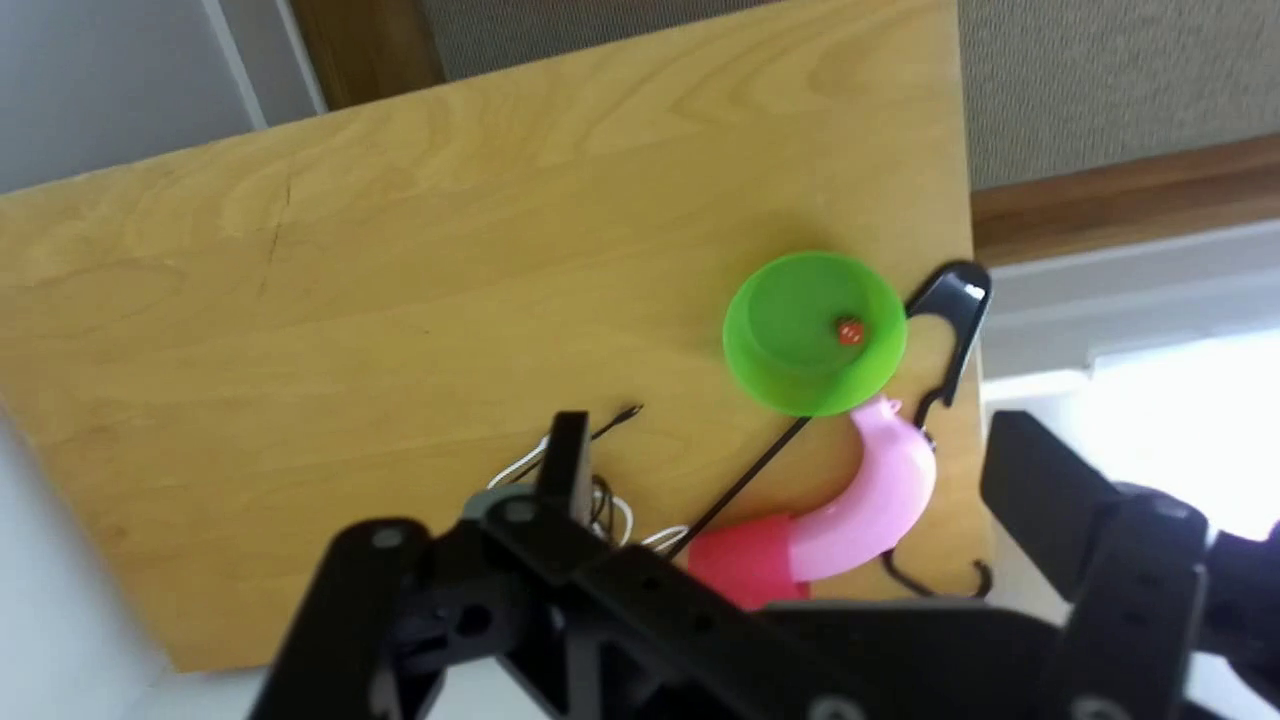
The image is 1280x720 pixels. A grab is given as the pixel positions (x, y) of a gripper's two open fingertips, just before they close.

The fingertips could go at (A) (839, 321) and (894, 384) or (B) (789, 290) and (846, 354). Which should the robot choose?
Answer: A

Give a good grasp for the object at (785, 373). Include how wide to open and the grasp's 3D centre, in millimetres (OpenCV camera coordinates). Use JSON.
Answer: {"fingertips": [[821, 342], [837, 416]], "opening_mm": 62, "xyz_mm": [136, 13, 541]}

